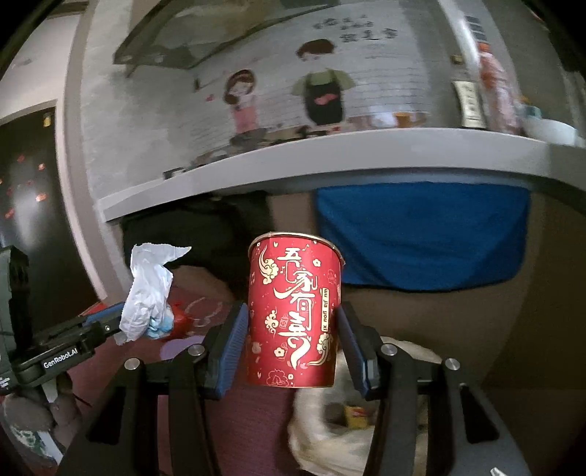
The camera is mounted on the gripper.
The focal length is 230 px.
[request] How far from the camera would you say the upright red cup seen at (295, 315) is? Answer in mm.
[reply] 105 mm.
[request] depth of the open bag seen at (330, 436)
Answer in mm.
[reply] 205 mm.
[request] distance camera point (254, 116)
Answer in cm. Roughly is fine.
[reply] 89 cm.
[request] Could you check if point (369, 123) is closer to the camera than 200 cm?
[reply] Yes.
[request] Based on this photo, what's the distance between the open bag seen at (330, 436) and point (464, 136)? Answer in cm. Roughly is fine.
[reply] 41 cm.
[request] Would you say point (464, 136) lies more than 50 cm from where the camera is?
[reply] No.
